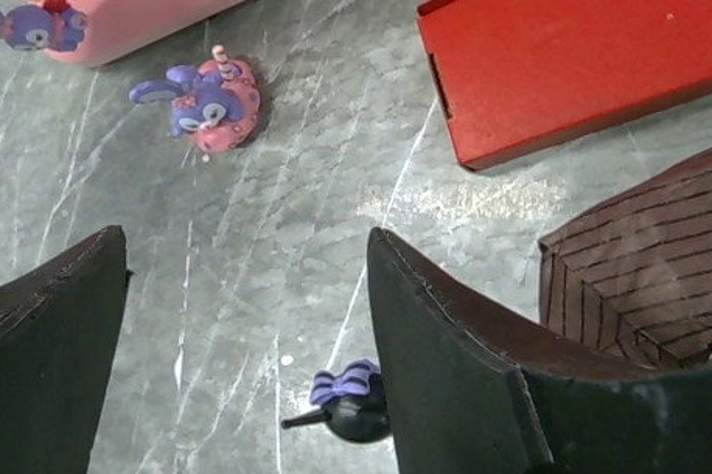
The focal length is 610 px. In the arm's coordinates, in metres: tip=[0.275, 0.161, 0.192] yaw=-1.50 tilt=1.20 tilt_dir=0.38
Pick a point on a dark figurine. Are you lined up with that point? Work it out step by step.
Dark figurine: pixel (350, 400)
Spot straight below the gripper: (499, 272)
Gap right in the picture ≈ -0.049 m
Gap up in the picture ≈ -0.056 m
Picture right, in the arm's axes = (cos(yaw), sin(yaw)) = (cos(-1.50), sin(-1.50)) = (0.071, -0.997)
Picture up, in the arm's axes = (-sin(yaw), cos(yaw)) = (0.997, 0.071)
Move = gap right × picture right + gap up × picture up = -0.049 × (0.071, -0.997) + (-0.056) × (0.997, 0.071) = (-0.059, 0.045) m
New position = tip + move = (0.275, 0.161) + (-0.059, 0.045) = (0.216, 0.206) m
Length of the move = √((-0.059)² + 0.045²) = 0.074 m
Lined up (within 0.02 m)? 0.074 ≥ 0.02, so no
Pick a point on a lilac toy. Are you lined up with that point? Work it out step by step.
Lilac toy: pixel (53, 24)
Spot straight below the gripper: (499, 272)
Gap right in the picture ≈ -0.264 m
Gap up in the picture ≈ 0.174 m
Picture right, in the arm's axes = (cos(yaw), sin(yaw)) = (cos(-1.50), sin(-1.50)) = (0.071, -0.997)
Picture up, in the arm's axes = (-sin(yaw), cos(yaw)) = (0.997, 0.071)
Move = gap right × picture right + gap up × picture up = -0.264 × (0.071, -0.997) + 0.174 × (0.997, 0.071) = (0.155, 0.276) m
New position = tip + move = (0.275, 0.161) + (0.155, 0.276) = (0.430, 0.437) m
Length of the move = √(0.155² + 0.276²) = 0.317 m
Lined up (within 0.02 m)? 0.317 ≥ 0.02, so no
